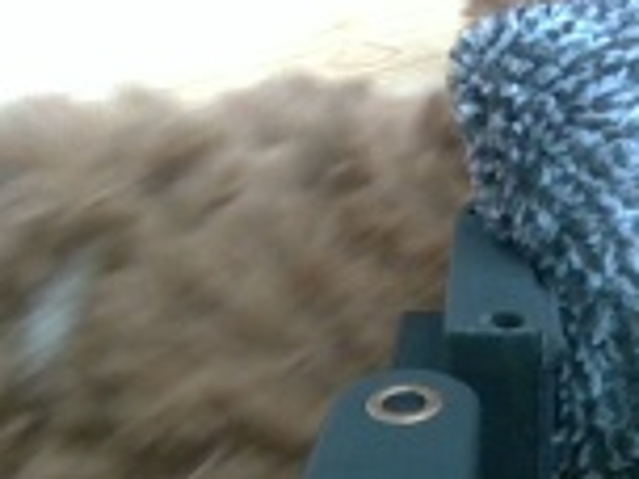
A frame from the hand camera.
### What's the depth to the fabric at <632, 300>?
It's 8.8 centimetres away.

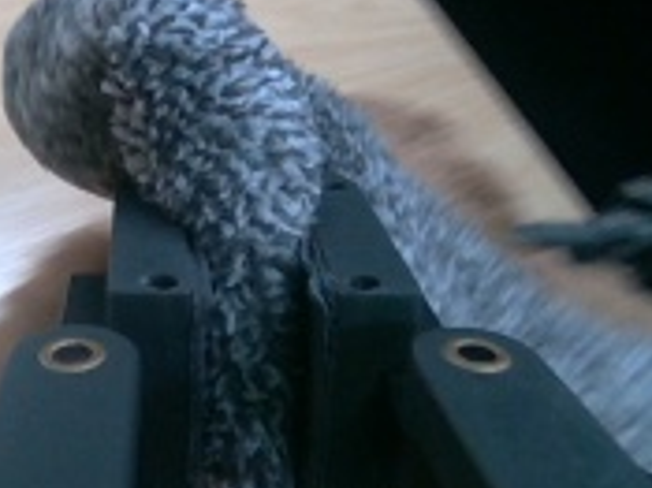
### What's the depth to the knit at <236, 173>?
It's 9.5 centimetres away.

